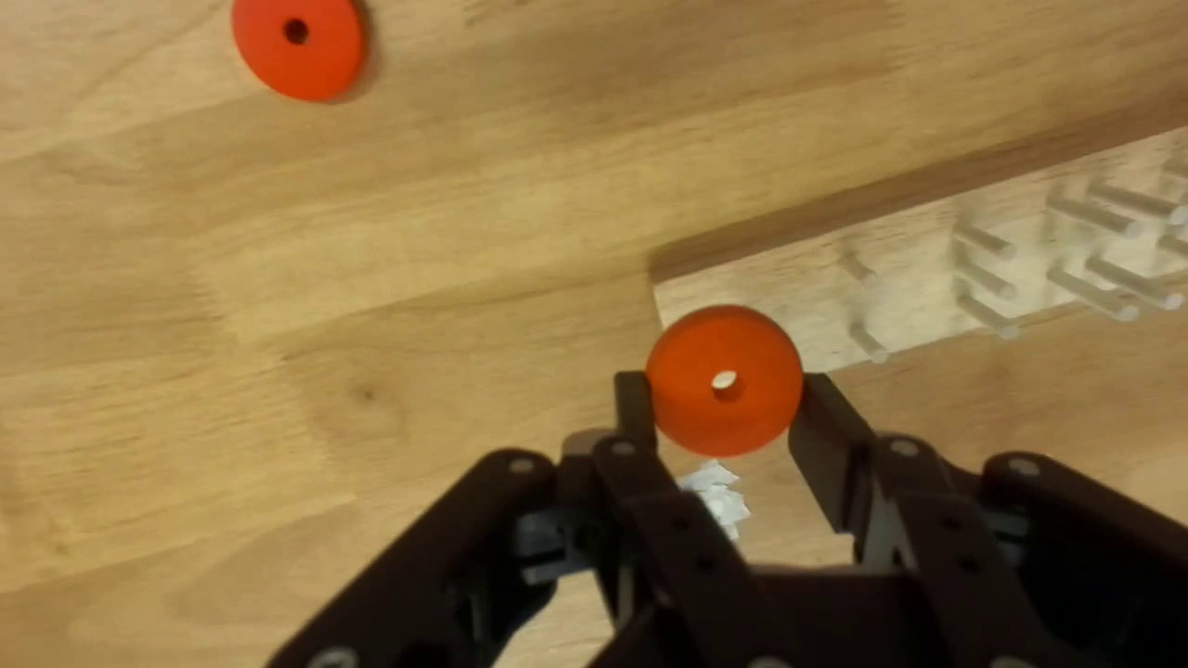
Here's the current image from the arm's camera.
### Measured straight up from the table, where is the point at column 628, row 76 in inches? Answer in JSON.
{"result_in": 0.0}

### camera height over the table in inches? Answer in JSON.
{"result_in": 9.0}

